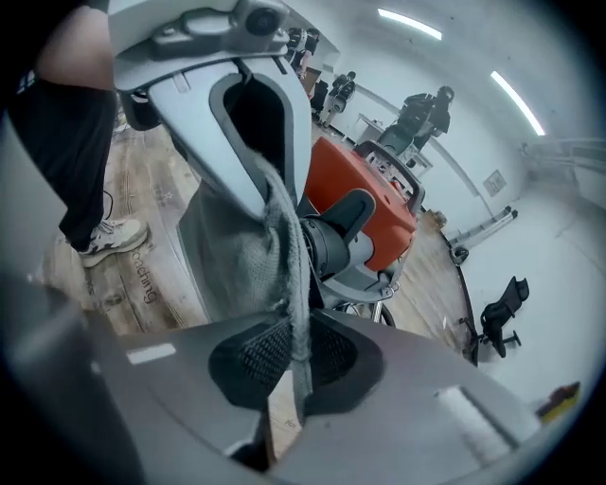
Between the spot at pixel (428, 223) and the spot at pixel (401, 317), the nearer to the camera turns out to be the spot at pixel (401, 317).
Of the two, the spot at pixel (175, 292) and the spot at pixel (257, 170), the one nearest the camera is the spot at pixel (257, 170).
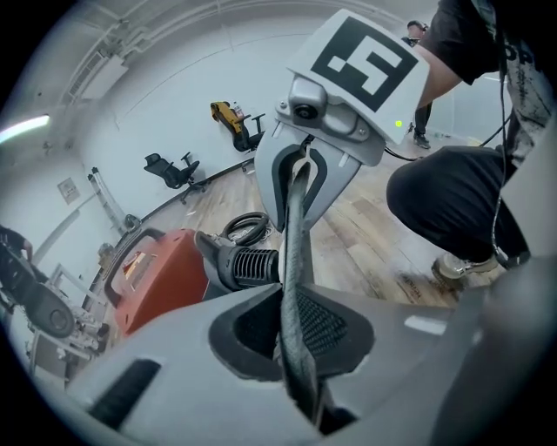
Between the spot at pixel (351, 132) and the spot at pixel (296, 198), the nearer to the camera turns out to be the spot at pixel (351, 132).
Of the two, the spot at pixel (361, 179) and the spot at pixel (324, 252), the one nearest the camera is the spot at pixel (324, 252).
